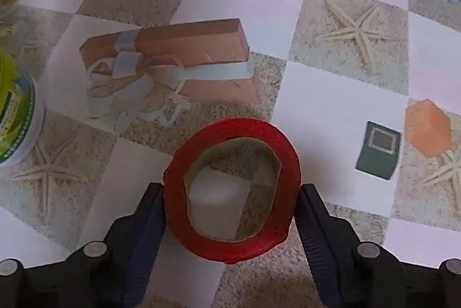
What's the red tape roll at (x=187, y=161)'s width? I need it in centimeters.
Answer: 5.2 centimeters
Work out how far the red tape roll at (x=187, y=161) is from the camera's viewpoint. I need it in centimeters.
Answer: 11.9 centimeters
